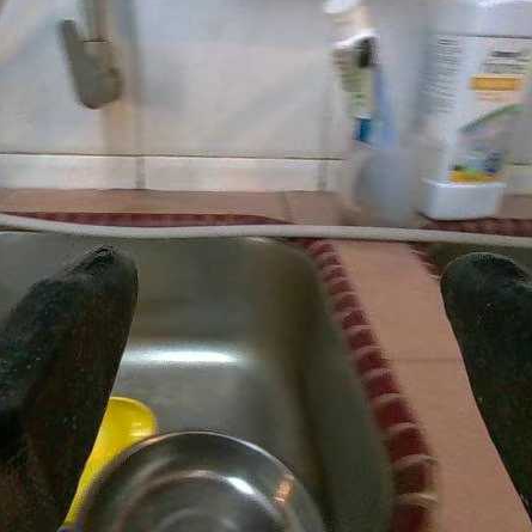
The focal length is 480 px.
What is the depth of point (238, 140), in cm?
48.5
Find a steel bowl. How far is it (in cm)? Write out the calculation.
Location: (193, 489)
Opposite edges: (96, 481), (298, 481)
Span in pixels = 298 - 96 = 202 px
True span ~ 14.3 cm
Distance from the camera = focal length * true span / span in pixels = 480 * 14.3 / 202 = 34.0 cm
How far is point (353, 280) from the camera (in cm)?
35.0
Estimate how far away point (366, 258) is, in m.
0.379
